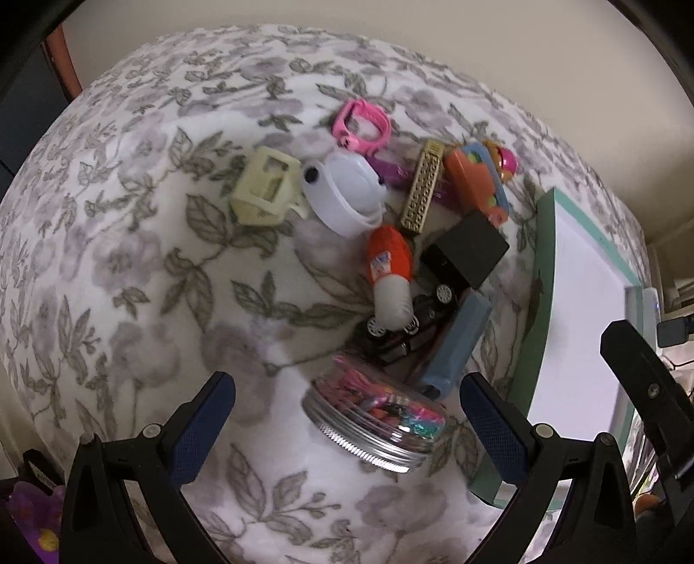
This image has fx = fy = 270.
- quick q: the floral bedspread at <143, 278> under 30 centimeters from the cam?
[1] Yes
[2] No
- [1]
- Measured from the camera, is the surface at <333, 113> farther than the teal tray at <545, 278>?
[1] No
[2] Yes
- [2]
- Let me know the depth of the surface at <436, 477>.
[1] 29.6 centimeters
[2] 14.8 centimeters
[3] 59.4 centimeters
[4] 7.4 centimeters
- [2]
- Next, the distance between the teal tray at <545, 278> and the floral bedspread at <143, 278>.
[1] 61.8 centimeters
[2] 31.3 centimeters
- [2]
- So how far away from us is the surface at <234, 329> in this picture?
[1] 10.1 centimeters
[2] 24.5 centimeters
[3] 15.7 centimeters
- [3]
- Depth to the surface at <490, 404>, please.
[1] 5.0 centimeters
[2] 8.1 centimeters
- [2]
